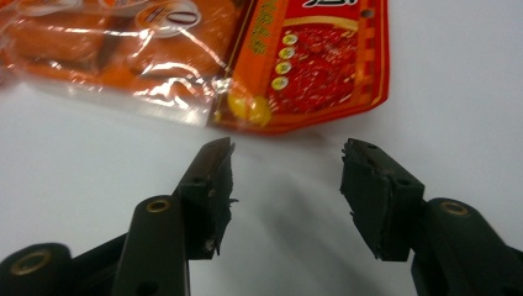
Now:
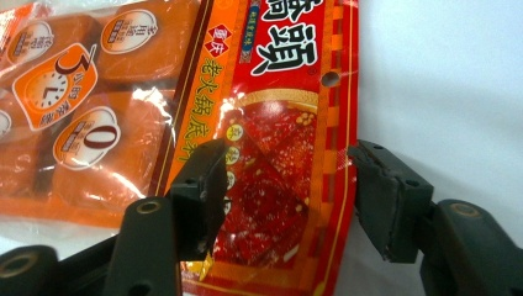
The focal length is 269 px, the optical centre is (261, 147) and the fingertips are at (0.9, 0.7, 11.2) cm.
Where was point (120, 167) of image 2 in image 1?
[200, 39]
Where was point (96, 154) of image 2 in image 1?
[179, 28]
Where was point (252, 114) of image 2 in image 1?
[304, 29]
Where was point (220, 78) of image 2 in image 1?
[278, 3]
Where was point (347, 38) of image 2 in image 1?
out of view
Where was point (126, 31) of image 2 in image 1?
out of view
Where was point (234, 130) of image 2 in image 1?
[290, 38]
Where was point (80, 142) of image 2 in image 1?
[162, 18]
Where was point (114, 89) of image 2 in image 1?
out of view
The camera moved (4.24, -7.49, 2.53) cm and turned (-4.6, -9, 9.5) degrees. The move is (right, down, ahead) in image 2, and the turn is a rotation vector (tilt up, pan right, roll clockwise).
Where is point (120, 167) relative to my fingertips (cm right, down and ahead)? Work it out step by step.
In image 1: (200, 39)
Lens distortion: small
Without the rotation = (200, 39) rotated by (4.6, 9, -9.5) degrees = (223, 25)
Parallax in y = 25 - 167 = -142 px
Pixels from centre = 25 - 147 = -122 px
Depth = (focal length * move down - pixels from centre * move ahead) / parallax = (269 * (-7.49) - (-122) * 2.53) / (-142) = (-2014.81 - (-308.66)) / (-142) = -1706.15 / (-142) = 12.0 cm
Right of the camera = (x - centre x) * depth / focal length = (120 - 261) * 12.0 / 269 = -6.3 cm
Down from the camera = (y - centre y) * depth / focal length = (167 - 147) * 12.0 / 269 = 0.9 cm
Offset = (right, down, depth) - fingertips = (-6.3, 0.9, 12.0) - (0.9, 0.7, 11.2) = (-7.2, 0.2, 0.8) cm
Between the fingers? no
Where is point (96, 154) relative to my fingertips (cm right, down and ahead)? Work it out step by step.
In image 1: (179, 28)
Lens distortion: small
Without the rotation = (179, 28) rotated by (4.6, 9, -9.5) degrees = (201, 19)
Parallax in y = 19 - 154 = -135 px
Pixels from centre = 19 - 147 = -128 px
Depth = (focal length * move down - pixels from centre * move ahead) / parallax = (269 * (-7.49) - (-128) * 2.53) / (-135) = (-2014.81 - (-323.84)) / (-135) = -1690.97 / (-135) = 12.5 cm
Right of the camera = (x - centre x) * depth / focal length = (96 - 261) * 12.5 / 269 = -7.7 cm
Down from the camera = (y - centre y) * depth / focal length = (154 - 147) * 12.5 / 269 = 0.3 cm
Offset = (right, down, depth) - fingertips = (-7.7, 0.3, 12.5) - (0.9, 0.7, 11.2) = (-8.6, -0.4, 1.3) cm
Between the fingers? no
